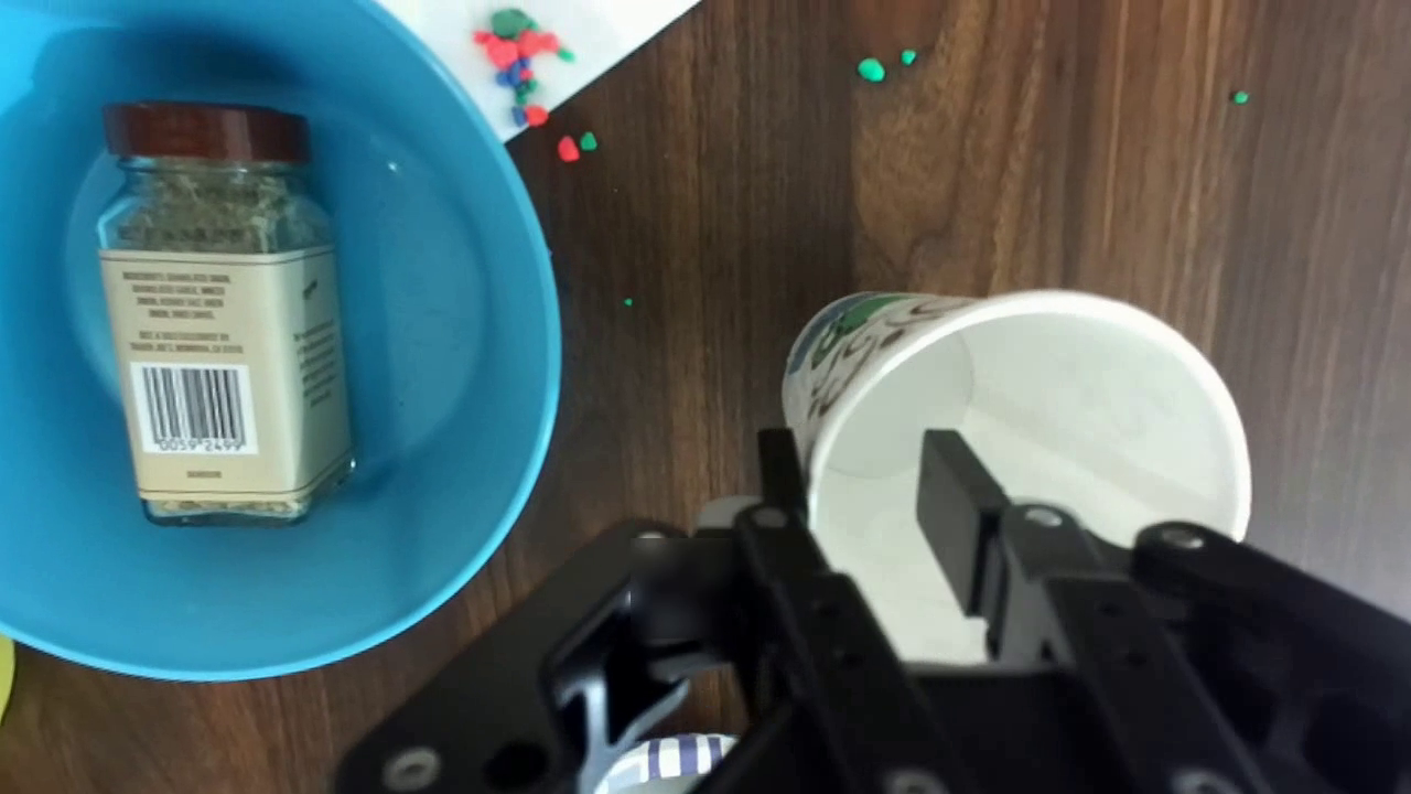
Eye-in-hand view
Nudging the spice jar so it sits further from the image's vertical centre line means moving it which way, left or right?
left
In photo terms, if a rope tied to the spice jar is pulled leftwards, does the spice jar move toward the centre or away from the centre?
away from the centre
